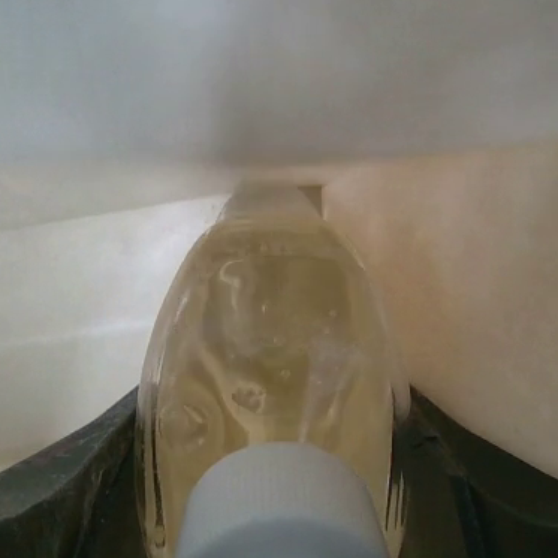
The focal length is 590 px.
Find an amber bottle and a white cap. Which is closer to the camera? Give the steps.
Amber bottle: at (270, 361), depth ≈ 11.3 cm
White cap: at (284, 546), depth ≈ 7.5 cm
Compare the depths: 7.5 < 11.3
Closer to the camera: white cap
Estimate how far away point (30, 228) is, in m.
0.231
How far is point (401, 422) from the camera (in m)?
0.110
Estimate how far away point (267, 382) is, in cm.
11.1
